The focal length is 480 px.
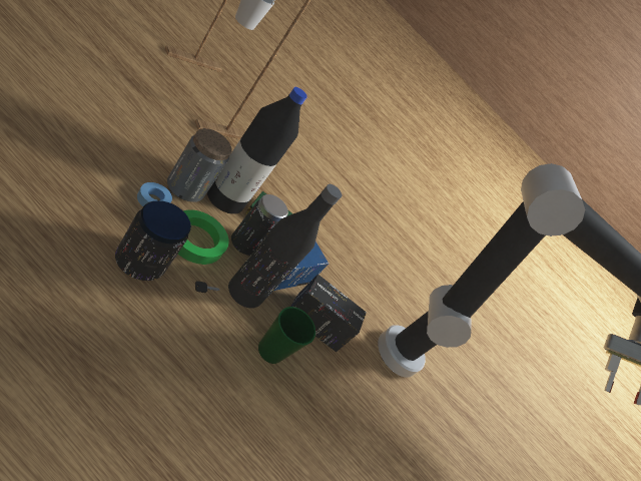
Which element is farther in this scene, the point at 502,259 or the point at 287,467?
the point at 502,259

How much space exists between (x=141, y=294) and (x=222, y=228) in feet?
0.742

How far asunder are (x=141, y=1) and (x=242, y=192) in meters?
0.781

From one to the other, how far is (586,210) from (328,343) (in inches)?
21.57

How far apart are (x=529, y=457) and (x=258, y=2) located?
1.250 meters

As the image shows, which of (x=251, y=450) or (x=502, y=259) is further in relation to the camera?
(x=502, y=259)

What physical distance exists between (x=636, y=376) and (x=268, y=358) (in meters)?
1.724

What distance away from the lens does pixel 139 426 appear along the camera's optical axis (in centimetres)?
69.3

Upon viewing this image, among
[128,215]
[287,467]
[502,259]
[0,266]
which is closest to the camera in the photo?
[0,266]

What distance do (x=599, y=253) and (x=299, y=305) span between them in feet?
1.911

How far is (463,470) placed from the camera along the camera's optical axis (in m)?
0.990

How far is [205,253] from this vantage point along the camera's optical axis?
36.57 inches

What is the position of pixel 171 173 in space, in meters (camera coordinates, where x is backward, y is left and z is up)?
(-1.001, 0.299, 0.135)

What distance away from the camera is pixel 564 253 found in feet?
7.538

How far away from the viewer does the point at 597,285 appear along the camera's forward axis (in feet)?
7.528

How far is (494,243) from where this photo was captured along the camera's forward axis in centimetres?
86.6

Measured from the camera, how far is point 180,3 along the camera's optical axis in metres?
1.555

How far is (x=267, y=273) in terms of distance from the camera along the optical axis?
0.868 m

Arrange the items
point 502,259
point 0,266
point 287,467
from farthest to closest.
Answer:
point 502,259, point 287,467, point 0,266

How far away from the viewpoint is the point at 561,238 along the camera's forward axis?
94.97 inches

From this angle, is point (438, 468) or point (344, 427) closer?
point (344, 427)

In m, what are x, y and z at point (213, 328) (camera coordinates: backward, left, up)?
(-0.863, 0.186, -0.154)

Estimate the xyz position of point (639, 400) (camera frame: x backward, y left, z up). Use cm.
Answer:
(-100.4, -69.5, -34.9)
